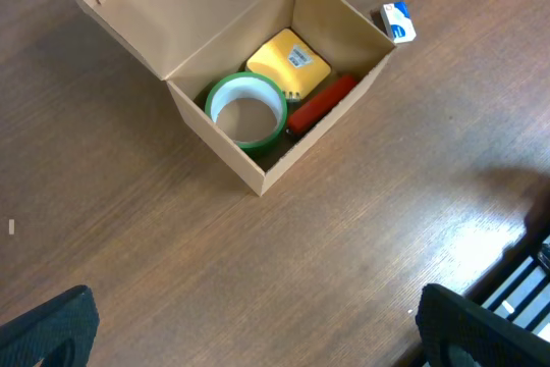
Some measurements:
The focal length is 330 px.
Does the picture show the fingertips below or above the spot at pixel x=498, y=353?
Above.
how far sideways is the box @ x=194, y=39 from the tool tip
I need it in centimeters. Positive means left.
6.7
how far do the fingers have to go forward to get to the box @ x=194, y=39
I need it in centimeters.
28.6
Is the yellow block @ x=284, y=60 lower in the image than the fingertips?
Nope.
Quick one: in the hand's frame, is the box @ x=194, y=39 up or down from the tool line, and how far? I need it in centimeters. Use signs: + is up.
5.7
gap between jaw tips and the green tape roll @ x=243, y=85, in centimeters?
32.8
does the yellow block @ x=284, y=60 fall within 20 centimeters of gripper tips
Nope.
